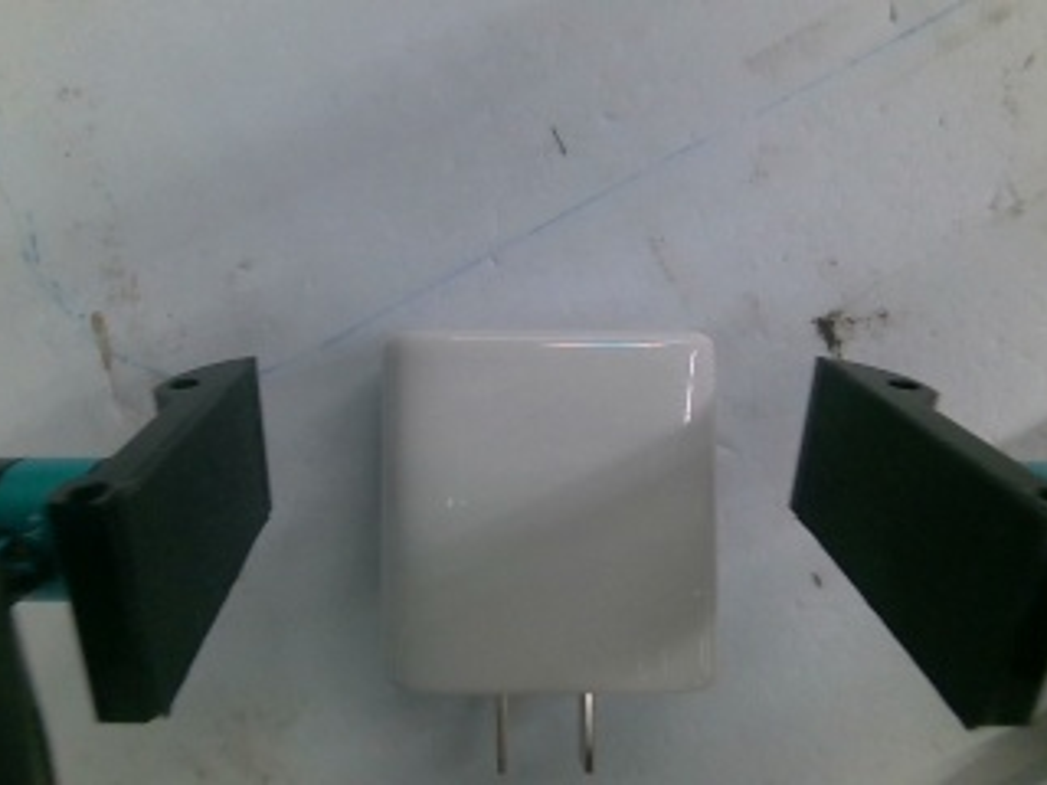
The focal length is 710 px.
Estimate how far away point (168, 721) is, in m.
0.119
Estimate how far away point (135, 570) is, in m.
0.068
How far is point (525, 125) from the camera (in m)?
0.125
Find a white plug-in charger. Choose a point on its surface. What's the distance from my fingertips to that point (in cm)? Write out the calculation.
Where the fingertips would meet: pixel (528, 439), depth ~ 11.4 cm
White plug-in charger: pixel (548, 524), depth ~ 10.0 cm
Forward = object depth - fingertip depth = 10.0 - 11.4 = -1.4 cm
Right of the fingertips ~ 0.2 cm
Down from the fingertips ~ 1.1 cm
Total distance = sqrt(forward**2 + right**2 + down**2) = sqrt((-1.4)**2 + 0.2**2 + 1.1**2) = 1.8 cm
